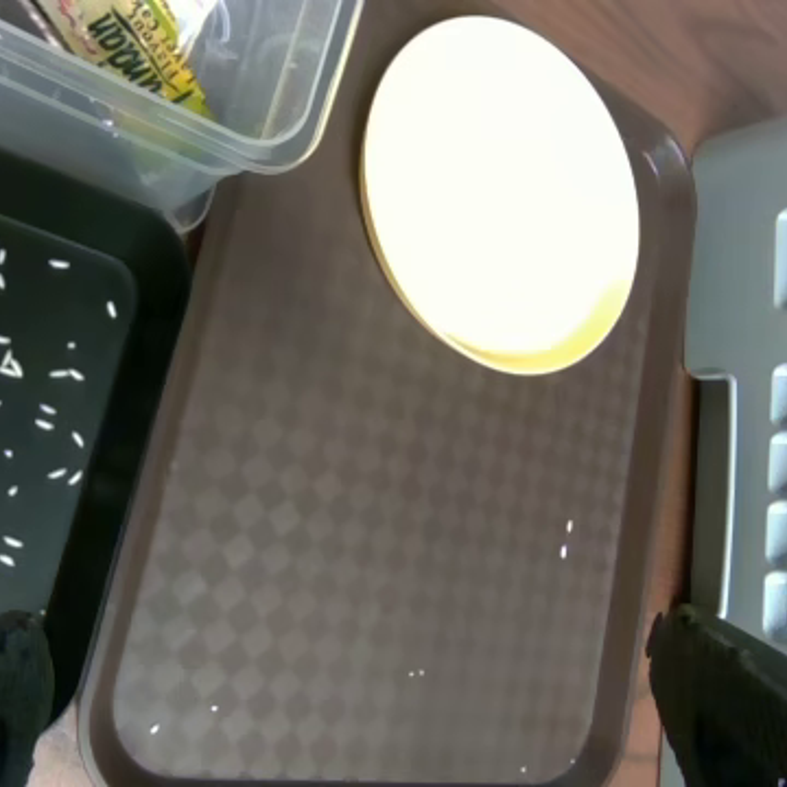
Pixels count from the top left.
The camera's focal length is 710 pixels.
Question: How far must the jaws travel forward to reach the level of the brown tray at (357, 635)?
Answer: 0.176 m

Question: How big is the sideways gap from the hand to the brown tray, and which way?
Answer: right: 0.005 m

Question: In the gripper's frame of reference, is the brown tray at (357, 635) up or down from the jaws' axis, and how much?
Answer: down: 0.172 m

